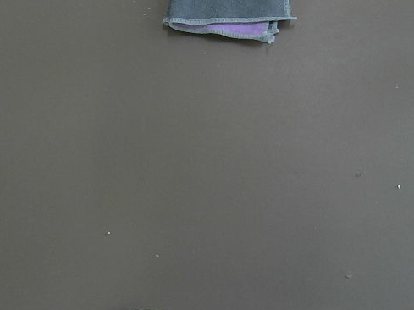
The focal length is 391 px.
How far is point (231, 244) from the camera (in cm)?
36.2
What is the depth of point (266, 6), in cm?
41.6
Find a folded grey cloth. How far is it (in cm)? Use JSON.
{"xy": [229, 3], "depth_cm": 41.9}
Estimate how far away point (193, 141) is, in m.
0.392
